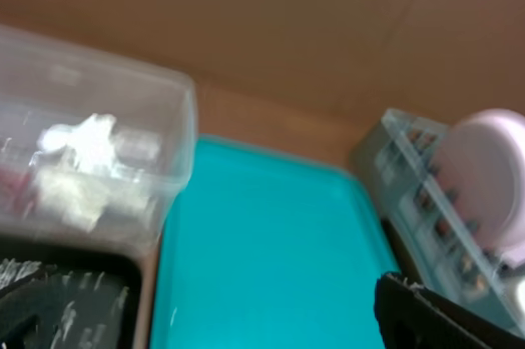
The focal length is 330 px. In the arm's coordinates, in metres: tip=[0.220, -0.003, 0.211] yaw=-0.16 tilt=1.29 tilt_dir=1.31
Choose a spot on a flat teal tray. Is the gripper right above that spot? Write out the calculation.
Flat teal tray: at (271, 250)
Where the gripper would land: below the picture
Error right in the picture ≈ 0.141 m
Error up in the picture ≈ 0.176 m
Picture right, in the arm's axes = (cos(yaw), sin(yaw)) = (cos(-0.16), sin(-0.16)) = (0.987, -0.159)
Picture up, in the arm's axes = (-sin(yaw), cos(yaw)) = (0.159, 0.987)
Move = error right * picture right + error up * picture up = 0.141 * (0.987, -0.159) + 0.176 * (0.159, 0.987) = (0.167, 0.151) m
New position = tip + move = (0.220, -0.003) + (0.167, 0.151) = (0.387, 0.148) m
Distance to move = sqrt(0.167^2 + 0.151^2) = 0.225 m
Lined up (within 0.02 m)? 0.225 >= 0.02, so no
